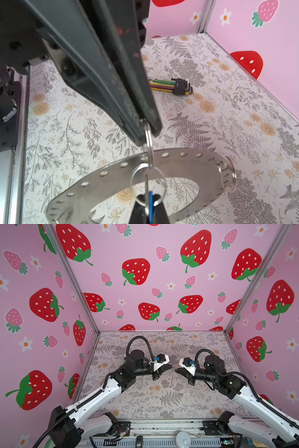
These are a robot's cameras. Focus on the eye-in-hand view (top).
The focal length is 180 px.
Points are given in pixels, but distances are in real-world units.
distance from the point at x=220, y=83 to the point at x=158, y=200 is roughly 56.9 cm
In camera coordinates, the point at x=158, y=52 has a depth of 66.3 cm.
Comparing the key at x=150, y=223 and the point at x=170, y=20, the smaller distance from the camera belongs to the key at x=150, y=223.
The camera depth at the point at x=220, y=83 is 58.9 cm.
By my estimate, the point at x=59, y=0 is 7.7 cm from the camera.
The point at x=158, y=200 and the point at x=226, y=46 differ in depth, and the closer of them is the point at x=158, y=200.
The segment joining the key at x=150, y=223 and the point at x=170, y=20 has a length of 81.1 cm.
